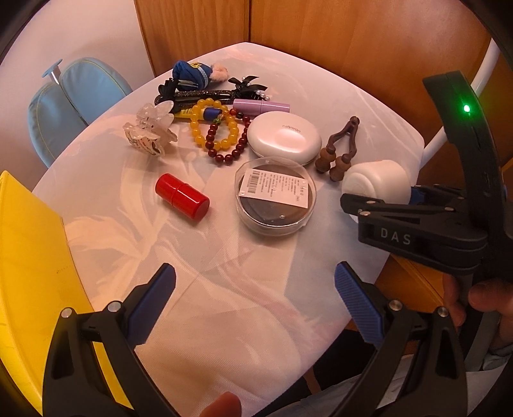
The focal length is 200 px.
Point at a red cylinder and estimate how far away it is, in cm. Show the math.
Position in the image: (186, 199)
Edges: (174, 207), (189, 185)
Size in the image = sqrt((189 - 174)^2 + (207 - 185)^2) = 27 px
Actual size ≈ 2.4 cm
Depth = focal length * actual size / size in the image = 200 * 2.4 / 27 = 17.8 cm
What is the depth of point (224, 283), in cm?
16.1
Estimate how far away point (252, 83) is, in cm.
28.0
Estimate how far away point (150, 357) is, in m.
0.127
